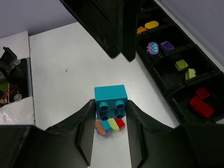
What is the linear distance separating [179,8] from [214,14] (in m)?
0.200

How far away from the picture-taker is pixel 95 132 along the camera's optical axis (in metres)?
0.423

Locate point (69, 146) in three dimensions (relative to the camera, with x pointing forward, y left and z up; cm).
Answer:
(5.7, 1.7, -2.6)

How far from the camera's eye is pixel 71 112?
18.15 inches

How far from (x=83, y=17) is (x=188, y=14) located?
0.660 metres

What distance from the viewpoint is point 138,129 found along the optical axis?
7.5 cm

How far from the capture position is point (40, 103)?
0.487 m

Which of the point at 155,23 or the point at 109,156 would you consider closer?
the point at 109,156

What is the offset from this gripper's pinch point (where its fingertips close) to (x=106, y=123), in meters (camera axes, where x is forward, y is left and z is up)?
(0.256, 0.014, -0.095)

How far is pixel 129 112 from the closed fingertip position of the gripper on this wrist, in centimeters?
3.6

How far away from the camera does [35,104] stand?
48.7 cm

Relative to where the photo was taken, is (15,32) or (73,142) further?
(15,32)

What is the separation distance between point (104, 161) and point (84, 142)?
34.7 cm

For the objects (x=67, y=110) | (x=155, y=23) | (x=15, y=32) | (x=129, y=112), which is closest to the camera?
(x=129, y=112)

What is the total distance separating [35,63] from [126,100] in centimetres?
57.1

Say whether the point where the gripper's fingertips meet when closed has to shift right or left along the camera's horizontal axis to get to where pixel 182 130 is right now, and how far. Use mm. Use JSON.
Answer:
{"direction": "right", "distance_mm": 18}

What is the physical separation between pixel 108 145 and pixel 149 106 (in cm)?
18.0

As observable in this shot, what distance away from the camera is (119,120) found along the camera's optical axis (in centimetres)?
40.6

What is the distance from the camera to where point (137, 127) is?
7.8cm

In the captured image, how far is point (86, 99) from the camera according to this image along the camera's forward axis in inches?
19.02

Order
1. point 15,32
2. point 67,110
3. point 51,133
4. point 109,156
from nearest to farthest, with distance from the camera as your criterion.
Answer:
point 51,133, point 109,156, point 67,110, point 15,32

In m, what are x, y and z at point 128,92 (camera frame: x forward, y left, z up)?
(0.484, -0.062, -0.031)

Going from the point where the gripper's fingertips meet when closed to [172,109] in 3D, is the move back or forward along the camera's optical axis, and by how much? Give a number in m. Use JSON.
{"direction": "forward", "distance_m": 0.265}

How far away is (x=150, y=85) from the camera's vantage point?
0.489 meters

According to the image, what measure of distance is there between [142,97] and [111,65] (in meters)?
0.178

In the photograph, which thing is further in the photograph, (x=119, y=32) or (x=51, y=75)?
(x=51, y=75)

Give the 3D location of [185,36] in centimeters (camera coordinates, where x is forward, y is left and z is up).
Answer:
(48.7, -26.5, 16.6)
